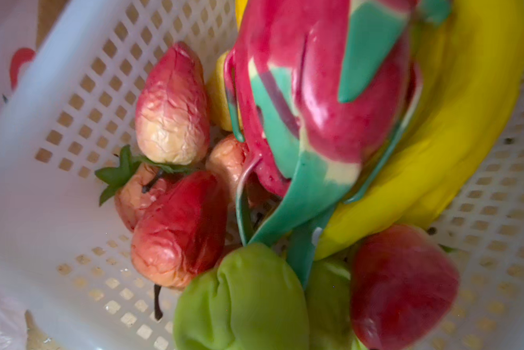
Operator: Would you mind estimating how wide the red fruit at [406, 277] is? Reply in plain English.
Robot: 0.066m or so.
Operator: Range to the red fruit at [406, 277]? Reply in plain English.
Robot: I'd estimate 0.139m.
